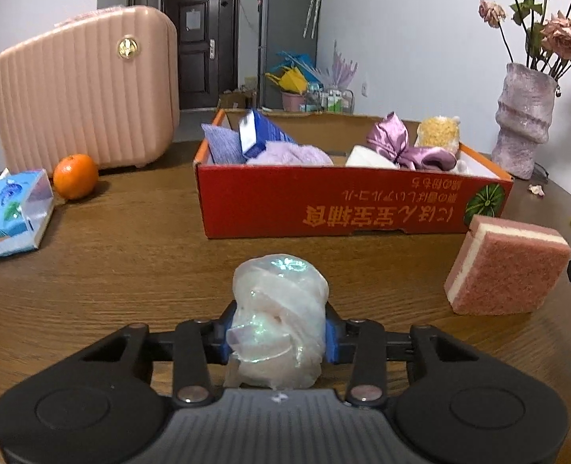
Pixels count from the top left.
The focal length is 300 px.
Prompt: Say the depth of the spot at (297,108).
Response: 242.6 centimeters

Prompt: Compared with the spot at (264,301), is the spot at (161,19) closer to the camera? Return a boolean.
Response: false

Prompt: depth of the spot at (453,370)
Response: 6.2 centimeters

Prompt: What is the distance between the camera and the spot at (129,4)?
Response: 230.8 centimeters

